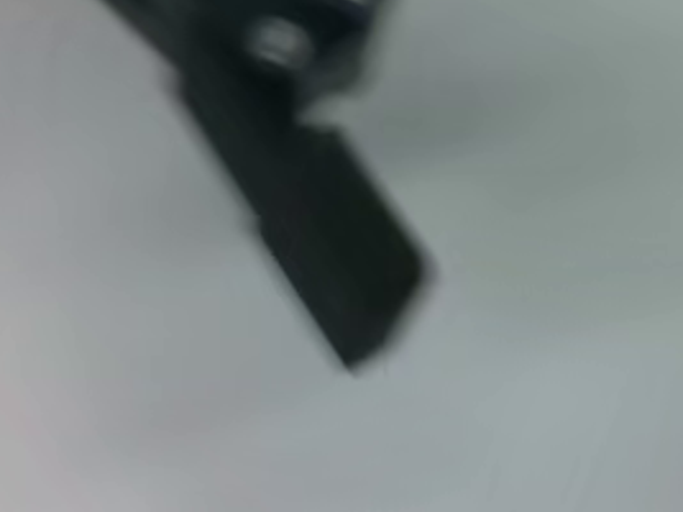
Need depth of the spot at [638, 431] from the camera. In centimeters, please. approximately 27.6 cm
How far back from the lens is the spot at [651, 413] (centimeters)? approximately 27.8 cm
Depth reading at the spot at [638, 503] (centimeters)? approximately 26.8 cm
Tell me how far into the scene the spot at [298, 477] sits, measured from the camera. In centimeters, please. approximately 28.7 cm
